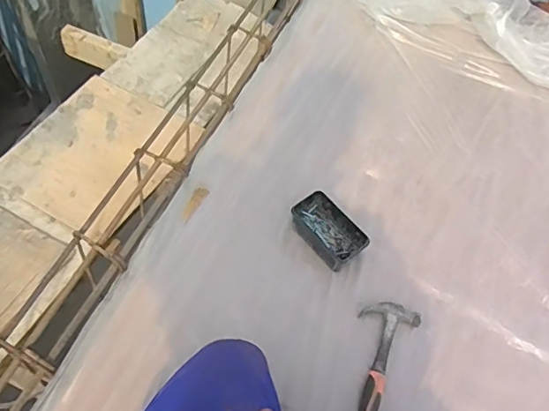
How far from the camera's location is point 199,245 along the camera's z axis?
0.96 metres

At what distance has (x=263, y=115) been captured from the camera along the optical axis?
113.0 centimetres

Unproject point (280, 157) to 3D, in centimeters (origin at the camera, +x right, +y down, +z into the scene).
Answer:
(1.2, -9.8, 107.2)

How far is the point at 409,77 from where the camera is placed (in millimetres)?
1225

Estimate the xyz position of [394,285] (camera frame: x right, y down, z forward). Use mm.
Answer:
(220, 146, 956)

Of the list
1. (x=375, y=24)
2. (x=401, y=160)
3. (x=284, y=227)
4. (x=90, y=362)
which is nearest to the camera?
(x=90, y=362)

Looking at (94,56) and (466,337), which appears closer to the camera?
(466,337)

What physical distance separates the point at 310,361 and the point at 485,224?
448mm

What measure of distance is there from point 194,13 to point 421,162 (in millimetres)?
1121

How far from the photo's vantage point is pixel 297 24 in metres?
1.32

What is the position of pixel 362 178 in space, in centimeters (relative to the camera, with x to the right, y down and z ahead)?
(18.0, -5.5, 107.7)

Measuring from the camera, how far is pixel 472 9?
1.30m

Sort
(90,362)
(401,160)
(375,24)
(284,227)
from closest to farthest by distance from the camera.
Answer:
(90,362) < (284,227) < (401,160) < (375,24)

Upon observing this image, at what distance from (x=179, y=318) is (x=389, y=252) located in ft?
1.34

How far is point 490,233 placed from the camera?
102.2 cm

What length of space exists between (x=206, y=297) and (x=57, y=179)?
0.74 meters

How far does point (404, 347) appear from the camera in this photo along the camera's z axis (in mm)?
892

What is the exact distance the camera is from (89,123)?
1.55m

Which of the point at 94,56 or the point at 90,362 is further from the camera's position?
the point at 94,56

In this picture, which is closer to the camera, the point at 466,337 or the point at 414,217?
the point at 466,337

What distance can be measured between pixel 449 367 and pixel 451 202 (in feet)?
1.10

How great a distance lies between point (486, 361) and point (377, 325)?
7.58 inches

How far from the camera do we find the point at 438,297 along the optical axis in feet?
3.10
